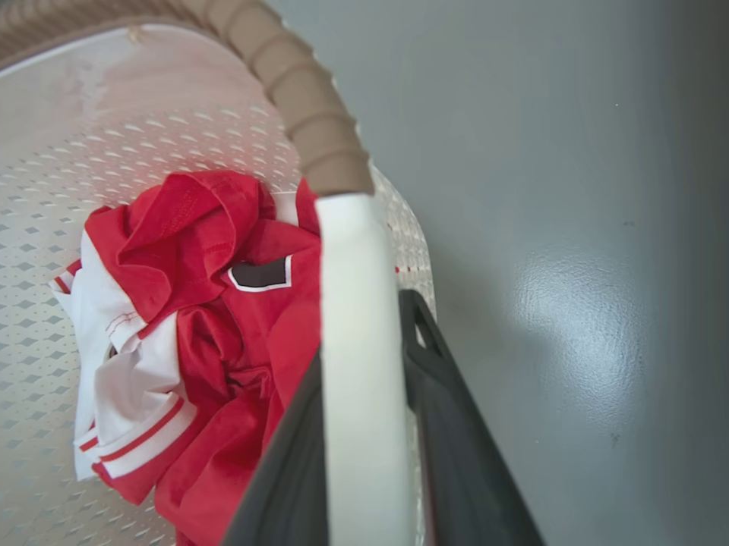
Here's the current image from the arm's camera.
[request] Depth reading at point (x=288, y=280)? Report lengths in cm.
[reply] 17.6 cm.
[request] Range to point (x=9, y=519)? Report lengths in cm.
[reply] 18.5 cm.
[request] Could you estimate how far point (x=6, y=356) is from the camera? Report lengths in cm.
[reply] 20.2 cm.
[request] the depth at point (x=160, y=484)? Report lengths in cm.
[reply] 17.1 cm.
[request] Distance of point (x=225, y=224) from the lens? Report lengths in cm.
[reply] 18.8 cm.
[request] Depth to point (x=572, y=343), please. Report lengths in cm.
[reply] 19.2 cm.
[request] Please tell me the depth of point (x=80, y=318) as seen from the camera. Report lengths in cm.
[reply] 20.9 cm.
